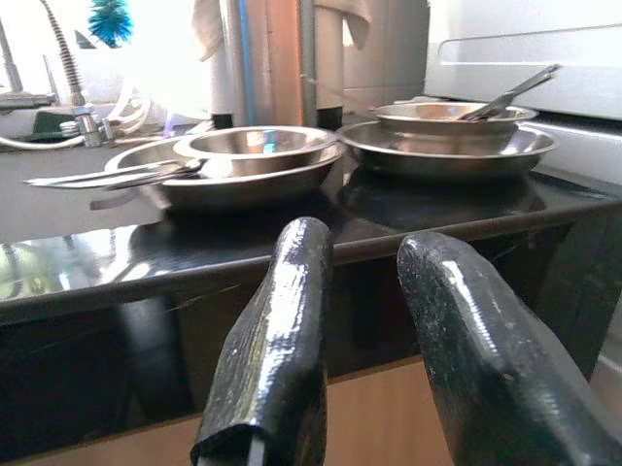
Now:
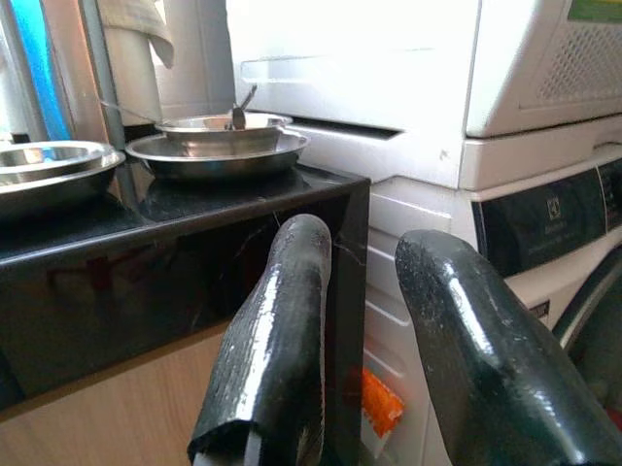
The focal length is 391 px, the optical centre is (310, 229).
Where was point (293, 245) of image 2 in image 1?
moved
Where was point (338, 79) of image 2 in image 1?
[597, 56]
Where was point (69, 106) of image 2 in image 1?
[269, 87]
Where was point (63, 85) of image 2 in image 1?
[267, 66]
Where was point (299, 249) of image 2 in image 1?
moved
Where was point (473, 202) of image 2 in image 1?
out of view
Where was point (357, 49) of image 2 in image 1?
out of view
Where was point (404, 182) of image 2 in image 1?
out of view
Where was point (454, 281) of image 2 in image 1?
on the gripper
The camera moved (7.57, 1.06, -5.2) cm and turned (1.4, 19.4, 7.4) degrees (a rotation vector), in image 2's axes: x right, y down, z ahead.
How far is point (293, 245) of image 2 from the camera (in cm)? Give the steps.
Match in image 1: it moved, so can't triangulate
Depth by eye ≈ 8.4 cm
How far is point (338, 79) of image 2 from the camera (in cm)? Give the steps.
Match in image 1: (597, 56)
Lens distortion: small
Without the rotation = (597, 56) rotated by (-1.4, -19.4, -7.4) degrees = (408, 70)
Disparity in x = 408 − 338 = 70 px
Pixels from centre = 408 − 310 = 98 px
Depth = (focal length × move right − pixels from centre × move ahead) ÷ disparity = (391 × 7.57 − 98 × (-5.2)) ÷ 70 = (2959.87 − (-509.6)) ÷ 70 = 3469.47 ÷ 70 = 49.6 cm
